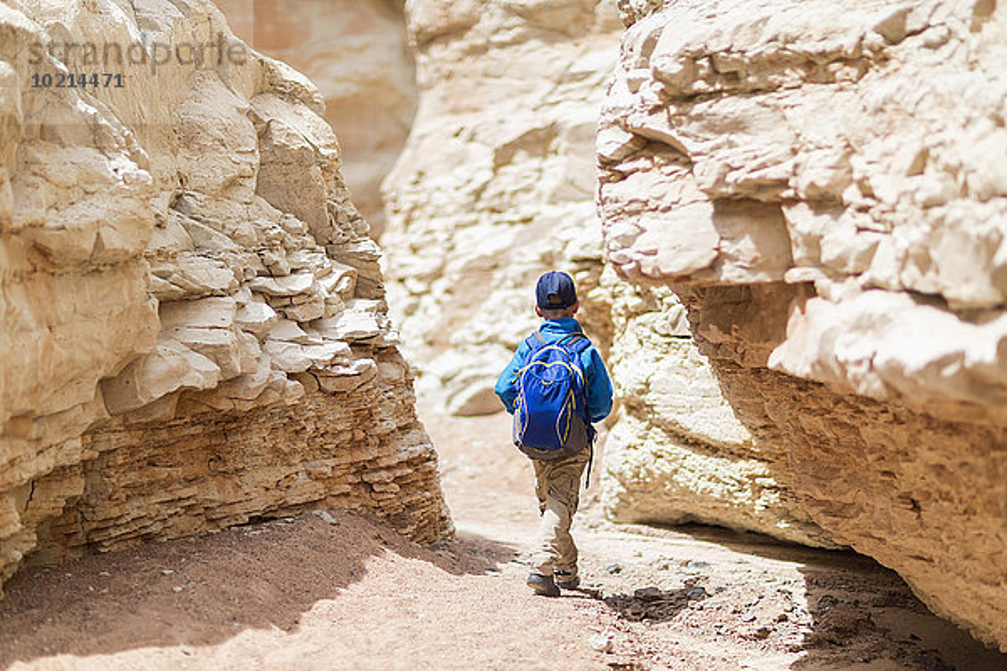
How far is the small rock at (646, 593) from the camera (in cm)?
542.2
